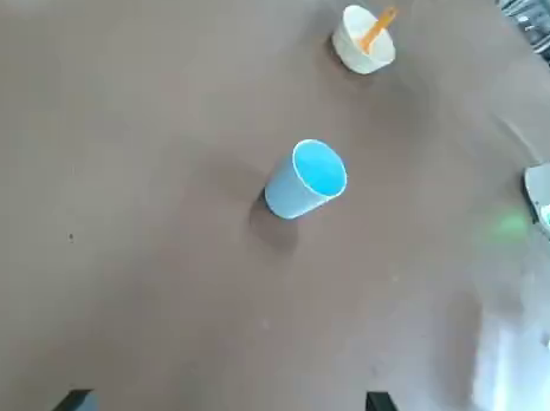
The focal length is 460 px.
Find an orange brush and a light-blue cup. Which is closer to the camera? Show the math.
Orange brush: pixel (390, 13), depth ~ 77.2 cm
Light-blue cup: pixel (296, 181), depth ~ 51.3 cm
Compare the depths: 51.3 < 77.2
Answer: light-blue cup
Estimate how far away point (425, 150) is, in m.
0.842
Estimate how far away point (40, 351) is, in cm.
38.4
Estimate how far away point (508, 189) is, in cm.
97.9
